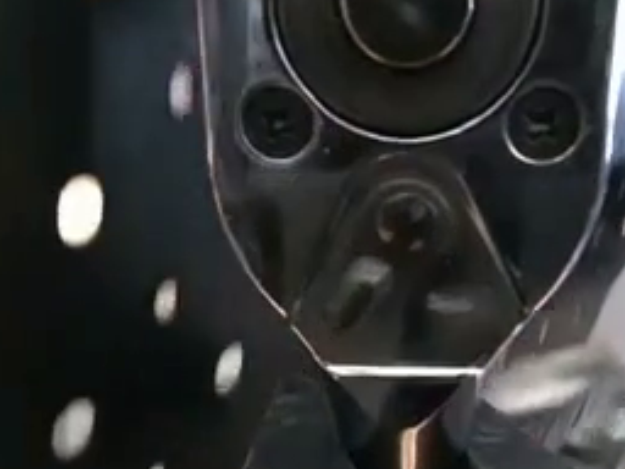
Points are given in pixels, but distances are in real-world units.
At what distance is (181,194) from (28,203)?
0.02 metres

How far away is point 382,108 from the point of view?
8.3 centimetres

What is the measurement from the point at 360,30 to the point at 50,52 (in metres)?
0.03

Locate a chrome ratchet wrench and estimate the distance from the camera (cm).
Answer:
[404, 64], 8.2 cm

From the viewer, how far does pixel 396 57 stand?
8.2 centimetres

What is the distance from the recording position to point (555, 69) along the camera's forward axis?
81 millimetres

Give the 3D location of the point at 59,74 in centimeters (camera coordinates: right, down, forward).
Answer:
(-2.7, -1.7, 9.0)

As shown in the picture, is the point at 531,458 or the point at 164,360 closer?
the point at 531,458

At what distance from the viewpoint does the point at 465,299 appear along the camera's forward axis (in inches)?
3.40

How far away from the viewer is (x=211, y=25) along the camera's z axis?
0.08 m

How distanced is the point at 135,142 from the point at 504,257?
46 millimetres

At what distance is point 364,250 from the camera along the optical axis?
8.6cm

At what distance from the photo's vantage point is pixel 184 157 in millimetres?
104

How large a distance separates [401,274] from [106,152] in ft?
0.12

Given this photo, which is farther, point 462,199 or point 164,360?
point 164,360

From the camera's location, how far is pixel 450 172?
8.4 centimetres

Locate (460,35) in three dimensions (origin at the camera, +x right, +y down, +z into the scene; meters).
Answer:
(0.015, -0.020, 0.081)
